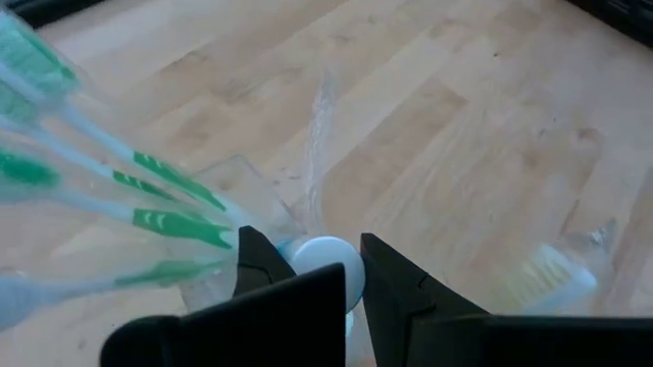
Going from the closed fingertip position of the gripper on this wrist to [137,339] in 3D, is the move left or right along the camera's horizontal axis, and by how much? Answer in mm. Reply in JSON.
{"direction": "left", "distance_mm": 31}

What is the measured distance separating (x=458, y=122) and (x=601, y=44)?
0.243 m

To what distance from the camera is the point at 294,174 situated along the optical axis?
10.76 inches

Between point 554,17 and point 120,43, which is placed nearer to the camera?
point 120,43

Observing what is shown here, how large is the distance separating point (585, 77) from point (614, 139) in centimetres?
8.0

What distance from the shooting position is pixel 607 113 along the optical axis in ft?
1.142

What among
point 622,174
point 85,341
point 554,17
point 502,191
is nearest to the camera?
point 85,341

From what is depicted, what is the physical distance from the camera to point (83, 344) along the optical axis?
20.7cm

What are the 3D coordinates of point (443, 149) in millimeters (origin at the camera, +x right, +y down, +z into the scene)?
(104, -34, 302)

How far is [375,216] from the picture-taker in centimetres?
26.7

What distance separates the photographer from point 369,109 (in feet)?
1.016

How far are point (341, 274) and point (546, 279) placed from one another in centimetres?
26.1

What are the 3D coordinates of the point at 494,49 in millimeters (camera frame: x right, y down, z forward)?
(184, -153, 365)

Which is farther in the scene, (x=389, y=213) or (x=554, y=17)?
(x=554, y=17)

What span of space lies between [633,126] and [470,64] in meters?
0.182

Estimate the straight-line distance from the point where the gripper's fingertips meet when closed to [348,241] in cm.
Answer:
14.9

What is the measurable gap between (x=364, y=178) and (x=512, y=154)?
0.148m

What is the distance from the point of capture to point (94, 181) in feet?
0.803

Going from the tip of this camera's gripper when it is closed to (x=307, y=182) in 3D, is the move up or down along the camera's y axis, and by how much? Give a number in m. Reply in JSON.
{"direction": "up", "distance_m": 0.022}

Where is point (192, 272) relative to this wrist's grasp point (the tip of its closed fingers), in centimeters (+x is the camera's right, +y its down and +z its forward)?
(-10.0, 3.7, 10.6)

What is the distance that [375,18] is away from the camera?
36.0 cm

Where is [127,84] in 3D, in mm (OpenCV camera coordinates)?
(-178, -90, 288)

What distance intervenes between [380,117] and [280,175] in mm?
110

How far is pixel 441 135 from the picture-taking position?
0.308 meters

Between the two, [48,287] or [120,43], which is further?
[120,43]

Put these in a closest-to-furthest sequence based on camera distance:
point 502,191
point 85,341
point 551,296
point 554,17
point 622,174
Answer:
point 85,341, point 551,296, point 502,191, point 622,174, point 554,17

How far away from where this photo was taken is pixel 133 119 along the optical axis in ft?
0.902
